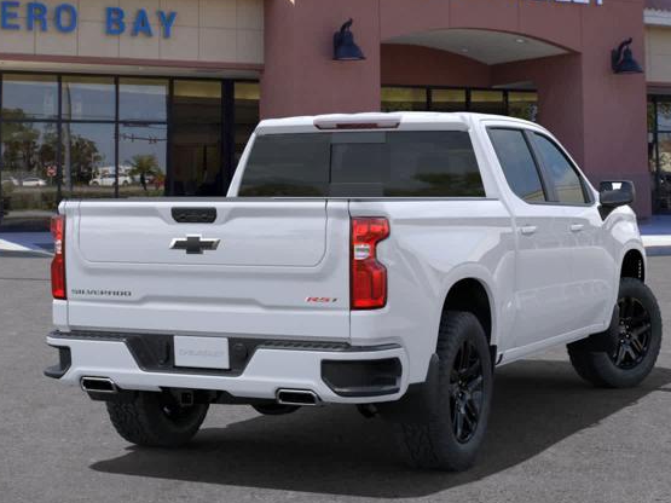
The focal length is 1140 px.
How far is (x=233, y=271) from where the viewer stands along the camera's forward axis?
18.4ft

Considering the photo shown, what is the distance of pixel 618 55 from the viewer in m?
29.6

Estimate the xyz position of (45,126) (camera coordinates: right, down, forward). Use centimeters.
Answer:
(-723, -312, 2832)

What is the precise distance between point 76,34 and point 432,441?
853 inches

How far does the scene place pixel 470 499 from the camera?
5.49 metres

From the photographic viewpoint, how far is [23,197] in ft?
92.3

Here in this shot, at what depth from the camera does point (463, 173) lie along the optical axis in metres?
6.97

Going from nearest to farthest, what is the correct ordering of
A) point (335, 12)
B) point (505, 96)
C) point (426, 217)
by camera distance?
1. point (426, 217)
2. point (335, 12)
3. point (505, 96)

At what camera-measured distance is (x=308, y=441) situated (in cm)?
677

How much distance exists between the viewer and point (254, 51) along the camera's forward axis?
1071 inches

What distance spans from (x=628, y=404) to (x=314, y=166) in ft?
8.93

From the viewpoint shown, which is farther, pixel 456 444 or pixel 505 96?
pixel 505 96

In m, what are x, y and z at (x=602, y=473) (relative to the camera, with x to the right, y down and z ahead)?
(1.40, 1.16, 5.97)

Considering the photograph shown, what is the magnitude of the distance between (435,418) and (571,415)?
2.07 metres

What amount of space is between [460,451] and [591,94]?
81.7 feet

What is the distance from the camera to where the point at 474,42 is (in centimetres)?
2998

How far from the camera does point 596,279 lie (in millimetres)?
7976

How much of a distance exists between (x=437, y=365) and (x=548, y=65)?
85.2 feet

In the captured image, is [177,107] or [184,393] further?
[177,107]

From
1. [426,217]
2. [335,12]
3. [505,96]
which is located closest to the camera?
[426,217]

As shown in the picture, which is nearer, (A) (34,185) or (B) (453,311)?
(B) (453,311)

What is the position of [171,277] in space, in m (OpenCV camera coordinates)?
(-0.83, 0.13, 5.76)

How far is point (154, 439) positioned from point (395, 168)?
87.9 inches
